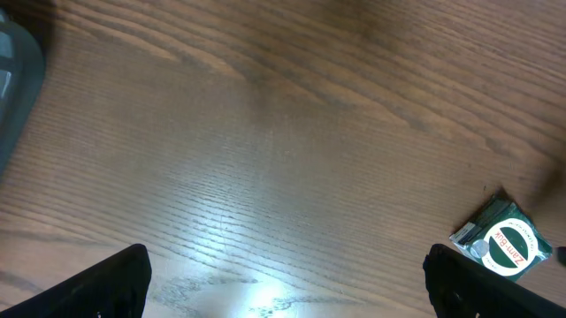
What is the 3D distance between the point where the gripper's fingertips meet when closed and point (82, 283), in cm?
5.5

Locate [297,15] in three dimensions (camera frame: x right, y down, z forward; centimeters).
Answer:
(1.2, -13.0, 25.7)

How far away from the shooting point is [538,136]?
0.285m

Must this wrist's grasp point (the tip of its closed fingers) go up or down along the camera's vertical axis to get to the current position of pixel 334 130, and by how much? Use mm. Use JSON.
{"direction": "up", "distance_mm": 61}

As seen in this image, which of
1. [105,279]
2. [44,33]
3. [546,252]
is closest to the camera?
[105,279]

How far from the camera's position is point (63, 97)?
0.249 meters

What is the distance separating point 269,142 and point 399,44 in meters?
0.151

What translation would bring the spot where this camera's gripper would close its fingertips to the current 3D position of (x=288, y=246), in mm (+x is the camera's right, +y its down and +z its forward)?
(5, 50, 182)

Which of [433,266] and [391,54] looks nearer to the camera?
[433,266]

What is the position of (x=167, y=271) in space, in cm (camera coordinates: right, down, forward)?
(-11.1, 10.6, 27.1)

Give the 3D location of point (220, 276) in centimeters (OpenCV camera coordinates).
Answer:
(-6.2, 11.3, 27.6)

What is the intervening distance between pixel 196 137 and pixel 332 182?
13.3 centimetres

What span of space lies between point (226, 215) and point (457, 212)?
229 millimetres

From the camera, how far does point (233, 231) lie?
272 millimetres

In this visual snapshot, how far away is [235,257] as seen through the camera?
27.5cm

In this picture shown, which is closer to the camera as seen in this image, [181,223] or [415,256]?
[181,223]

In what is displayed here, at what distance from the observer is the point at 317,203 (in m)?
0.275

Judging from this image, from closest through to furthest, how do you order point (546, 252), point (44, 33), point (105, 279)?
point (105, 279), point (44, 33), point (546, 252)

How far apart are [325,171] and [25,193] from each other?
10.71 inches

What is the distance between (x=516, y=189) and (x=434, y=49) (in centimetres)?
16.6

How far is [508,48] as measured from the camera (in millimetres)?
273

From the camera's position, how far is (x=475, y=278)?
0.070 m

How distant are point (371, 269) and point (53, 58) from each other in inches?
13.84

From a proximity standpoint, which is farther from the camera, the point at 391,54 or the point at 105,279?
the point at 391,54

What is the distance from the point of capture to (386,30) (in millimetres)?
263

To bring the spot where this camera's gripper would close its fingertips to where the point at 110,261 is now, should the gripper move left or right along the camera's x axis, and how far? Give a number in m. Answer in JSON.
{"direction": "left", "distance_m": 0.048}

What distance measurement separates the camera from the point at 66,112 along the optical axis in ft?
0.822
